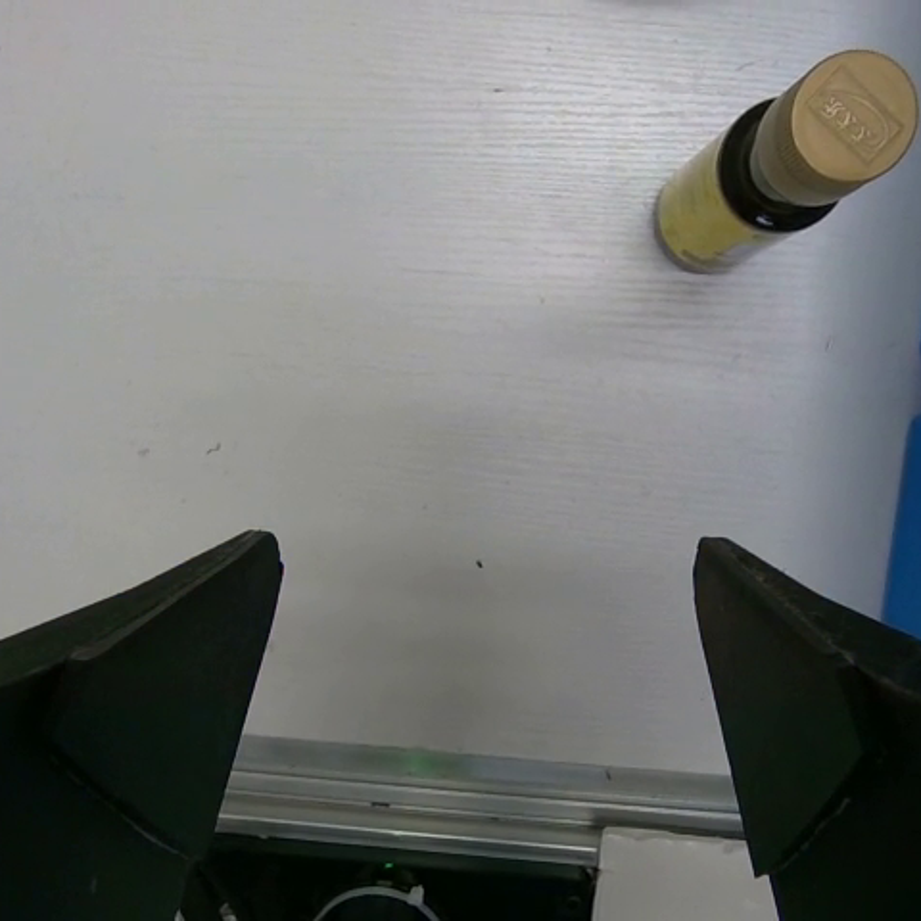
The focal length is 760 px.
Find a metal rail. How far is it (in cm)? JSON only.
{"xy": [409, 789], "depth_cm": 36.7}
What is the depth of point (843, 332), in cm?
31.5
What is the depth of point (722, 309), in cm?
31.6
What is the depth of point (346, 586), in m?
0.344
